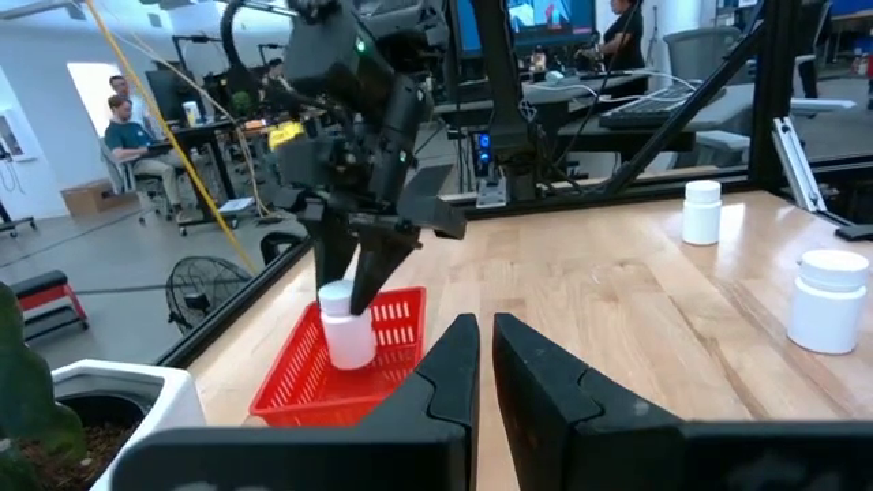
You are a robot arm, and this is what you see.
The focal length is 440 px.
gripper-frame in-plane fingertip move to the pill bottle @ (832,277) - Right 26.5 cm, down 6.7 cm.
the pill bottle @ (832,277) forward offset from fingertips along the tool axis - 18.6 cm.
